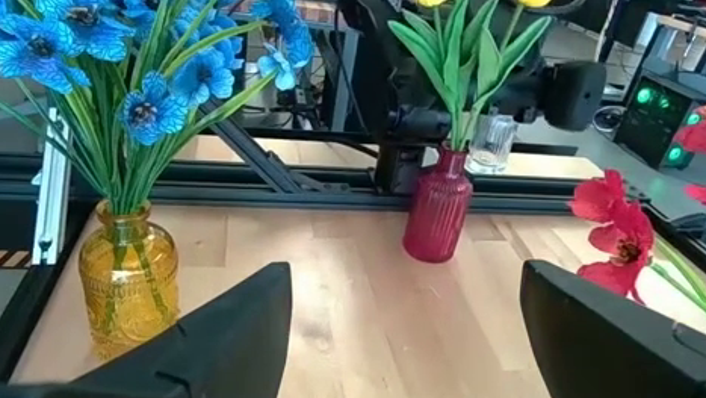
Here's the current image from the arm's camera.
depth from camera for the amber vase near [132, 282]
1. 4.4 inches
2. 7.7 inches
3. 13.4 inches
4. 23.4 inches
3. 13.4 inches
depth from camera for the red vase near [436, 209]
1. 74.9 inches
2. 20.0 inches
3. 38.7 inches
2. 20.0 inches
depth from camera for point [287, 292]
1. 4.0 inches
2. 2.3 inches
1. 4.0 inches
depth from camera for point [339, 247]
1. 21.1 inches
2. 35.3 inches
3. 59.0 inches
1. 21.1 inches
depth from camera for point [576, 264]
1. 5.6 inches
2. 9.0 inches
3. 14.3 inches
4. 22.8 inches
4. 22.8 inches
